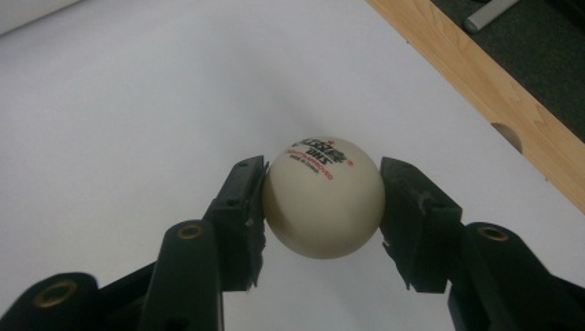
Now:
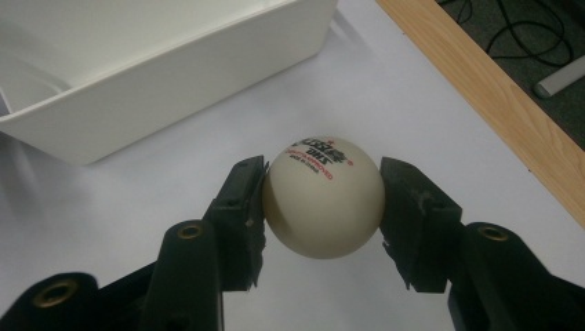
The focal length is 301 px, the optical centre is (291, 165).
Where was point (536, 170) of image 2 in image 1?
[419, 47]
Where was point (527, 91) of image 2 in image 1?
[461, 28]
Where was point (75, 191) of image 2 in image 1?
out of view
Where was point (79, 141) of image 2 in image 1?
out of view
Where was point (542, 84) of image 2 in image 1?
[471, 19]
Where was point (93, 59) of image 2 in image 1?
out of view
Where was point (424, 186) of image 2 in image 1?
on the gripper
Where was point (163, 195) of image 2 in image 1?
[44, 82]
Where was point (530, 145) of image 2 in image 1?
[415, 27]
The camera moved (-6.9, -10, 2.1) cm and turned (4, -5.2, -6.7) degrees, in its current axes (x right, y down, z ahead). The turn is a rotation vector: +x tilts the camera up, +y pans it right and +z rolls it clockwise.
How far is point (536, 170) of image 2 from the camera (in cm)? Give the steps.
Same point in image 1: (419, 47)
Lens distortion: small
With the camera's turn undone = (419, 47) rotated by (-4, 5.2, 6.7) degrees = (461, 83)
Shift in y = 83 - 170 = -87 px
Pixels from centre = 83 - 165 = -82 px
Depth = (focal length * move down - pixels from centre * move ahead) / shift = (301 * (-10) - (-82) * 2.1) / (-87) = (-3010 - (-172.2)) / (-87) = -2837.8 / (-87) = 32.6 cm
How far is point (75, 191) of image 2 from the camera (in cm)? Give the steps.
Same point in image 1: out of view, so can't triangulate
Depth: about 25.0 cm
